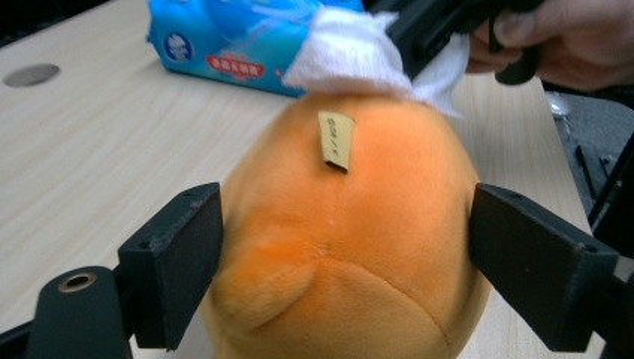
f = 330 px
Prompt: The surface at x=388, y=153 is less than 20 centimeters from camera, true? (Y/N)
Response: Y

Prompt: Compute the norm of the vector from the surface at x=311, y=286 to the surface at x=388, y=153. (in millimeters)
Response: I'd say 49 millimeters.

